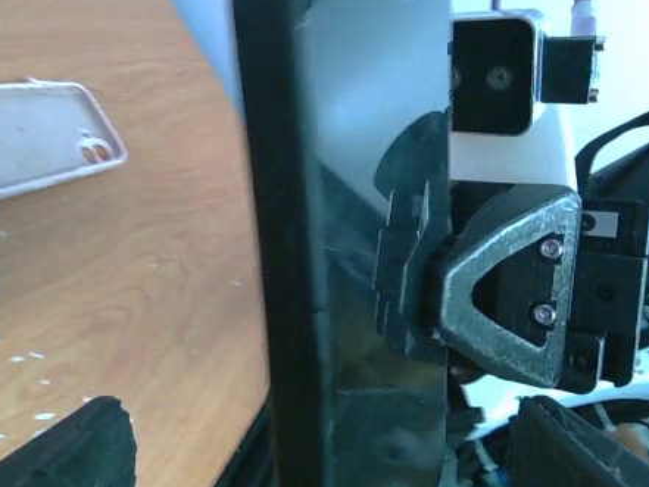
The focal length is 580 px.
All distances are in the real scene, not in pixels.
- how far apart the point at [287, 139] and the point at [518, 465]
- about 6.2 cm
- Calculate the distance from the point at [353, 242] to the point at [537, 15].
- about 14.1 cm
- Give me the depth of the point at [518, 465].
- about 9.2 cm
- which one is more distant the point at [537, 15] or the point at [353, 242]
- the point at [537, 15]
